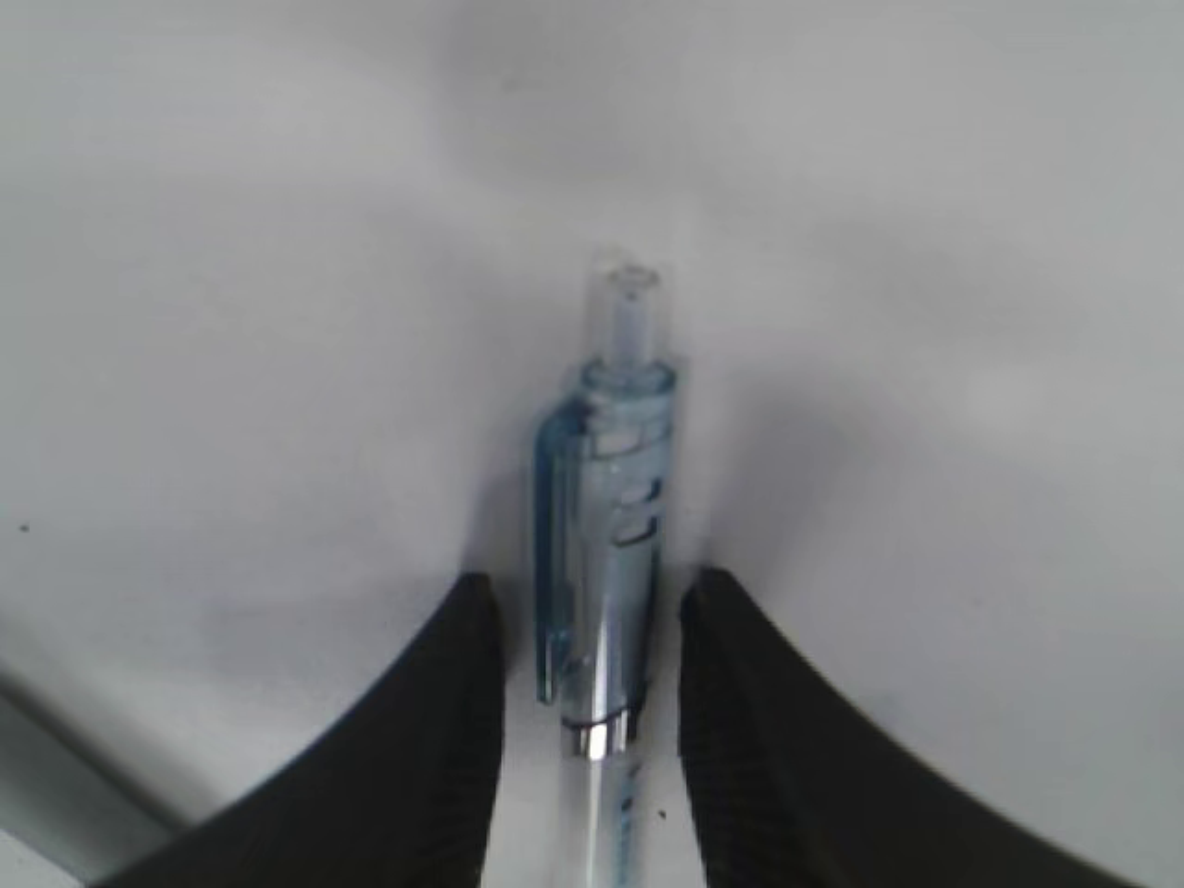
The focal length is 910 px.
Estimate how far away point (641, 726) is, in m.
0.129
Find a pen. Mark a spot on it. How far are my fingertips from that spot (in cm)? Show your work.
Where the fingertips would meet: at (587, 598), depth ≈ 12.1 cm
Pen: at (602, 444), depth ≈ 10.1 cm
Forward = object depth - fingertip depth = 10.1 - 12.1 = -2.0 cm
Right of the fingertips ≈ 0.2 cm
Down from the fingertips ≈ -2.1 cm
Distance = sqrt(forward^2 + right^2 + down^2) = sqrt((-2.0)^2 + 0.2^2 + (-2.1)^2) = 2.9 cm
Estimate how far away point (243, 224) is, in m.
0.097
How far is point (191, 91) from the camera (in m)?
0.092
